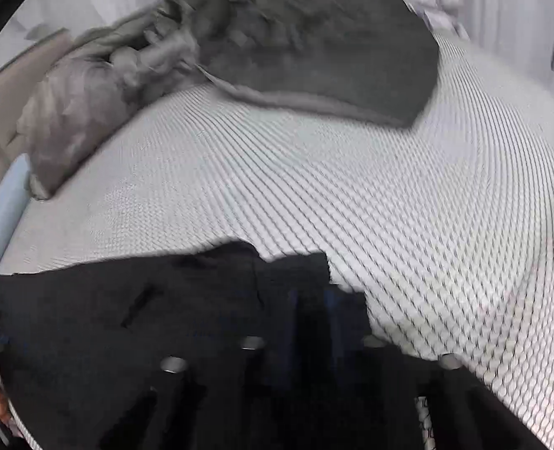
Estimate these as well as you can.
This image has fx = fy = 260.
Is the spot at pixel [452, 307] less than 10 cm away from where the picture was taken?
Nope
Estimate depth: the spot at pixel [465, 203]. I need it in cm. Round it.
20 cm
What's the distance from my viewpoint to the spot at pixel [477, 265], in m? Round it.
0.16 m
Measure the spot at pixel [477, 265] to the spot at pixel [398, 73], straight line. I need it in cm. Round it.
36 cm
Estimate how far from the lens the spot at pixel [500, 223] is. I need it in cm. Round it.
17 cm
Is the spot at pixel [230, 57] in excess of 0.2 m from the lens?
Yep
